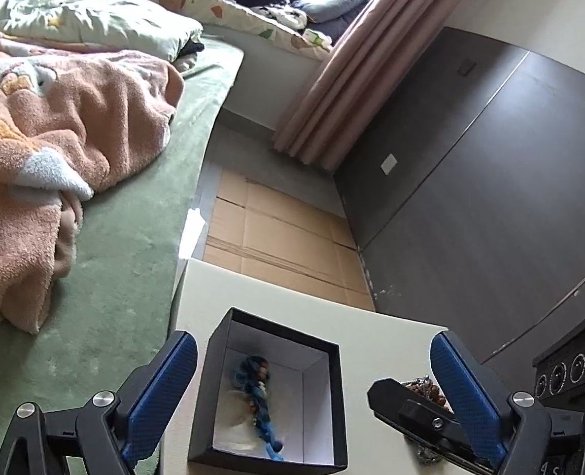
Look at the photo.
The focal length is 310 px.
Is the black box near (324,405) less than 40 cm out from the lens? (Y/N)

Y.

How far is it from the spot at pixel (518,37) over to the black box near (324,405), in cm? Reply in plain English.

The distance from the spot at pixel (518,37) to the black box near (324,405) is 144.8 cm.

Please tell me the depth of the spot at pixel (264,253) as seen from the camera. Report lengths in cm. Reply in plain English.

The spot at pixel (264,253) sits 109.9 cm from the camera.

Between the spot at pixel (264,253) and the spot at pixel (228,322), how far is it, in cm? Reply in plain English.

From the spot at pixel (228,322) to the spot at pixel (264,253) it is 87.8 cm.

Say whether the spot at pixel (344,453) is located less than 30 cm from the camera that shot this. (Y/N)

Y.

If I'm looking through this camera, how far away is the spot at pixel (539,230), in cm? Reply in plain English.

From where the picture was taken, the spot at pixel (539,230) is about 66.0 cm away.

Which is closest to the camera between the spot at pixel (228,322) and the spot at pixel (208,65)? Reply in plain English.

Out of the spot at pixel (228,322) and the spot at pixel (208,65), closest to the camera is the spot at pixel (228,322).

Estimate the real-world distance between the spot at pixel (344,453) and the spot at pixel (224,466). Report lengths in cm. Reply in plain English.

The distance of the spot at pixel (344,453) from the spot at pixel (224,466) is about 8.8 cm.

